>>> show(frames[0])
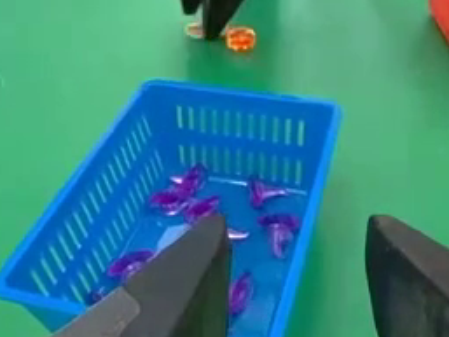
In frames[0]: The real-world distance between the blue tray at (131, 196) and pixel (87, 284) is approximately 2.2 in.
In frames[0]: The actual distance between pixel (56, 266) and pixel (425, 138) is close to 9.3 in.
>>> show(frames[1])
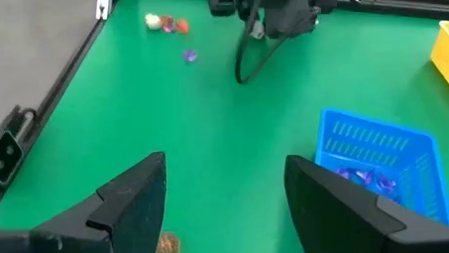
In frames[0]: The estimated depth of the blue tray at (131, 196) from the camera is 11.9 in.
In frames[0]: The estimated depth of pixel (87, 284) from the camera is 10.5 in.
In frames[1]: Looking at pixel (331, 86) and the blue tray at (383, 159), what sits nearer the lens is the blue tray at (383, 159).
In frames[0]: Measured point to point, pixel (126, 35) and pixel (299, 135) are 9.5 in apart.
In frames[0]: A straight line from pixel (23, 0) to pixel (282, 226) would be 15.5 in long.
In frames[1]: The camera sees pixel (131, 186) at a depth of 3.1 in.
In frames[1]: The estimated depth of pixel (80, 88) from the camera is 16.5 in.
